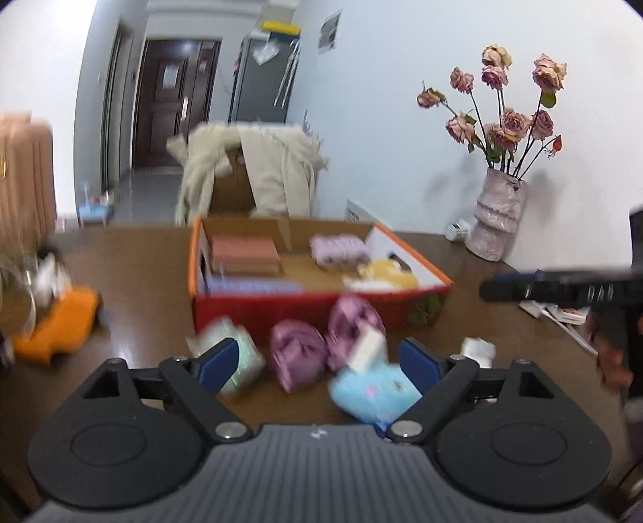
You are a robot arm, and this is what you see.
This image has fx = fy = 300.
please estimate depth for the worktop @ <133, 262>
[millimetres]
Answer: Its depth is about 407 mm.
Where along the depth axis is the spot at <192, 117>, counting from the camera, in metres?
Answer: The camera is 3.726 m from the spot at <192, 117>.
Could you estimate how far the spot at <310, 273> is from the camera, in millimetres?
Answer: I'd estimate 481 mm.
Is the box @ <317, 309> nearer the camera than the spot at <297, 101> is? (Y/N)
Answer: Y
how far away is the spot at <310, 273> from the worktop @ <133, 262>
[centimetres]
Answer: 28.8 cm
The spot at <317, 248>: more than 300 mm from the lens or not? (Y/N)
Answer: Y
